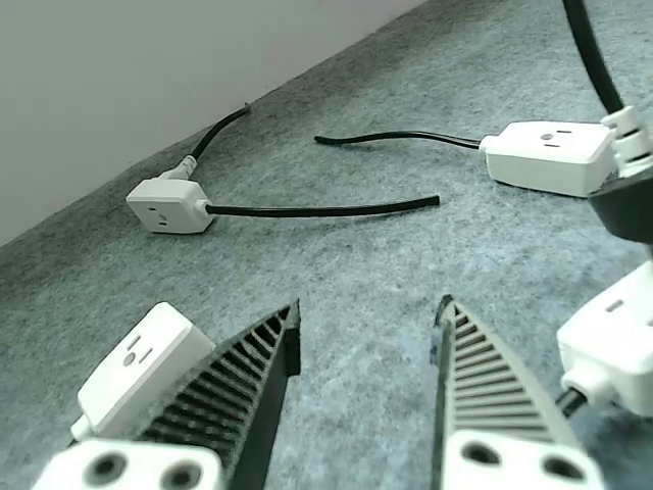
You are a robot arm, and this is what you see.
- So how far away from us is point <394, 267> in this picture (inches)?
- Approx. 7.8 inches
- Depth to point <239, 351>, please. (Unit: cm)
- Approx. 10.7 centimetres
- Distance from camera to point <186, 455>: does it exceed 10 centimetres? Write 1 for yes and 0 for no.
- 0
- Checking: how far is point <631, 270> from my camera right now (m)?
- Approx. 0.161 metres
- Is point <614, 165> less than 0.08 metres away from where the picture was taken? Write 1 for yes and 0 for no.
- 0
